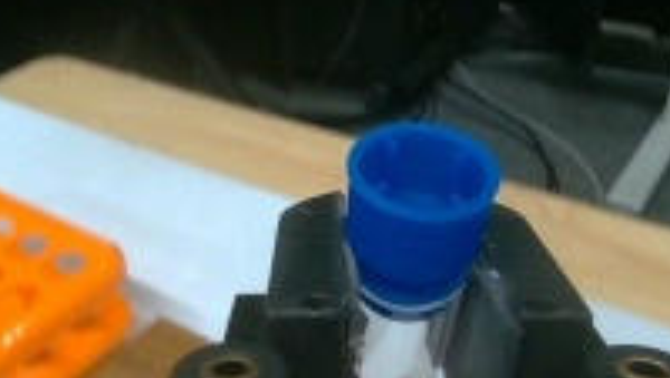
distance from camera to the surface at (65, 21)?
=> Depth: 1486 mm.
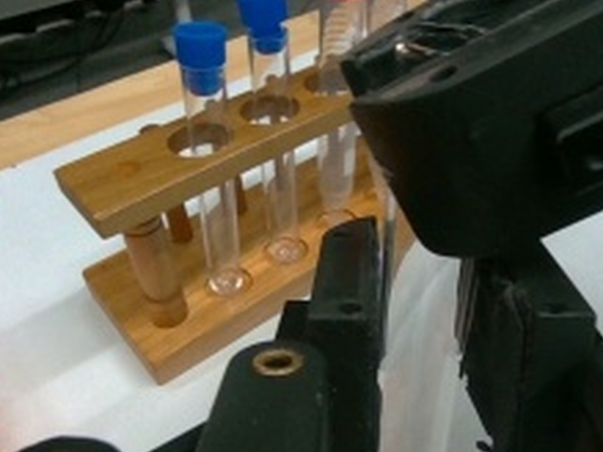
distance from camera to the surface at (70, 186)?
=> Depth: 199 mm.
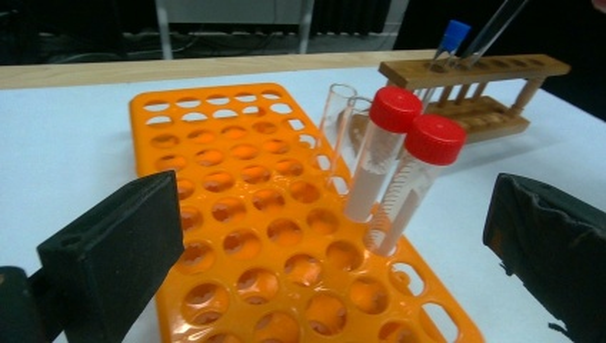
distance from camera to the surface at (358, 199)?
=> Depth: 162 mm.
